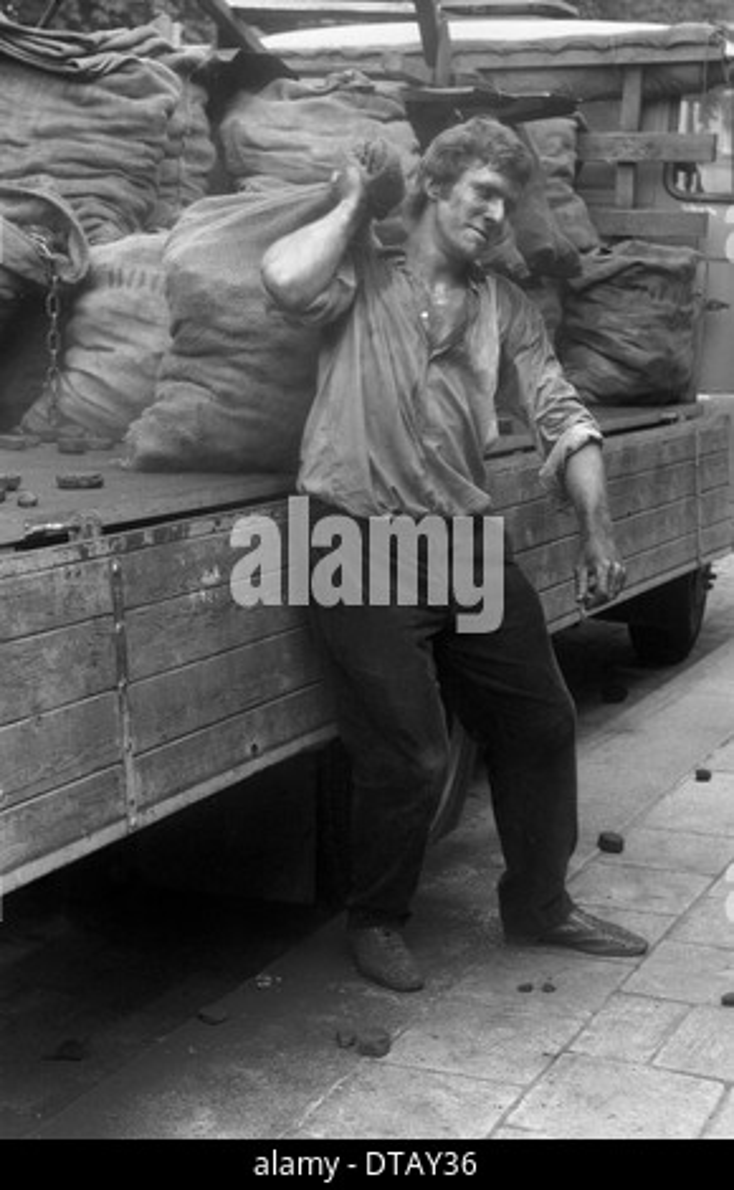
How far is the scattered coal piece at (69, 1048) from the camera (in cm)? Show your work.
Edge pixels: (48, 1053), (88, 1053)
Physical size: about 8.8 cm
Size in pixels = 88 - 48 = 40 px
Focal length: about 2030 px
Depth = focal length * physical size / size in pixels = 2030 * 8.8 / 40 = 446.6 cm
